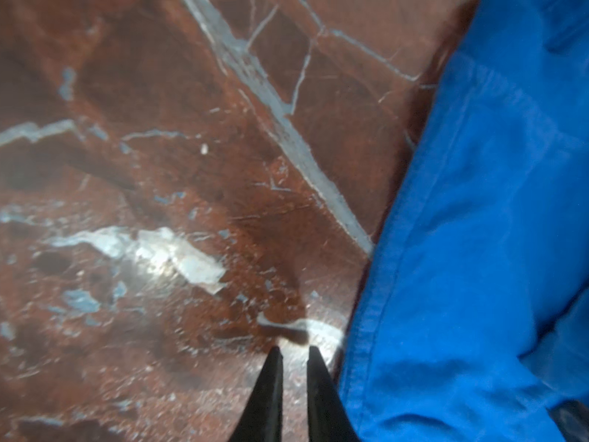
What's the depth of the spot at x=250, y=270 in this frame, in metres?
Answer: Looks like 0.091m.
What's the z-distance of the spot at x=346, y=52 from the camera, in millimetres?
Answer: About 79mm.
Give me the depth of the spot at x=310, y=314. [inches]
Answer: The camera is 3.9in from the spot at x=310, y=314.
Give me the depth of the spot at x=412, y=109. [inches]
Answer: The camera is 3.4in from the spot at x=412, y=109.
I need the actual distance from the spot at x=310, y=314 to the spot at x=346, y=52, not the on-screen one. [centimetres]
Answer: Around 8.8cm.
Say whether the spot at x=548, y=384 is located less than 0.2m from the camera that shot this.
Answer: yes
